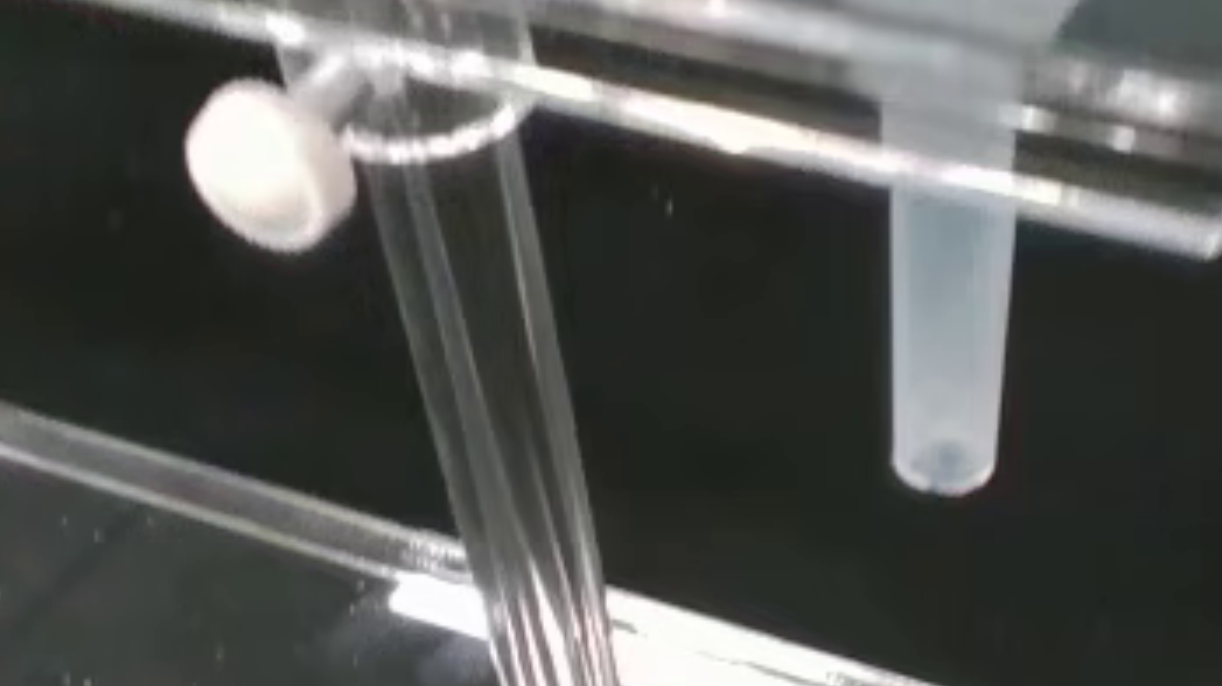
Side to side, the width of the white screw @ (278, 166) is about 0.013 metres.
The camera's distance to the white screw @ (278, 166) comes out to 0.181 metres.
